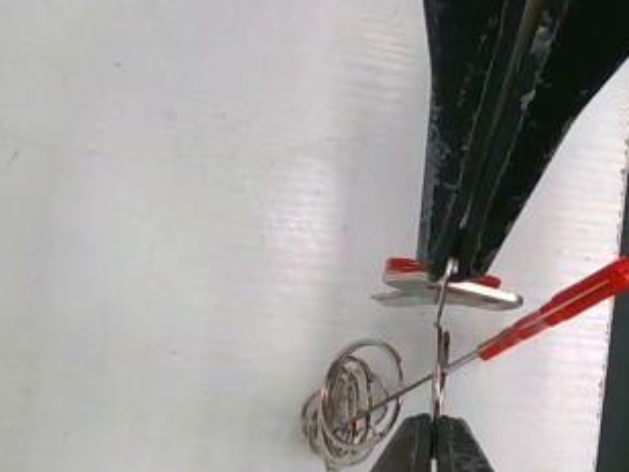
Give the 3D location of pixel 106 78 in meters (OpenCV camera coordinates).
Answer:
(-0.074, -0.056, 0.315)

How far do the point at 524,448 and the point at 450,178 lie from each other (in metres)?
0.20

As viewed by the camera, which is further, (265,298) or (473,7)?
(265,298)

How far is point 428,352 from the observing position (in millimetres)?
291

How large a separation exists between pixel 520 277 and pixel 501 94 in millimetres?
196

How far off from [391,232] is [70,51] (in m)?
0.13

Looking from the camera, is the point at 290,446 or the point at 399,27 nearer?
the point at 290,446

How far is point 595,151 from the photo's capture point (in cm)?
29.9

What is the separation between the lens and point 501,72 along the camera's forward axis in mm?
104

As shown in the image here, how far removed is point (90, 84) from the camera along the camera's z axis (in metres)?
0.32

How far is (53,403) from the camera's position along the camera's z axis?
298 mm

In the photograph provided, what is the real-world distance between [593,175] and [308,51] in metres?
0.12

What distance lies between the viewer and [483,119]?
4.34 inches

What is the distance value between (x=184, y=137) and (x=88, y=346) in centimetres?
8.4

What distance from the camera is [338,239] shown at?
0.30 metres

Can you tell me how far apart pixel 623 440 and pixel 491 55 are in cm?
22.7

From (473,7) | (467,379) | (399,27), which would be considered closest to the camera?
(473,7)

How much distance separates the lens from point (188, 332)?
0.980 feet

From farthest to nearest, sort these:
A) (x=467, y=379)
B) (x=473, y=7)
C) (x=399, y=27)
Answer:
1. (x=399, y=27)
2. (x=467, y=379)
3. (x=473, y=7)

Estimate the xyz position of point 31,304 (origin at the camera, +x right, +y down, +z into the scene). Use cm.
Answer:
(-10.0, 2.5, 30.4)

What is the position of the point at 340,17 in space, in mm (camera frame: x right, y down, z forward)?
(11, -81, 312)

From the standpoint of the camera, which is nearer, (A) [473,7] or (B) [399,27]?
(A) [473,7]

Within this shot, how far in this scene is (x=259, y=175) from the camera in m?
0.31
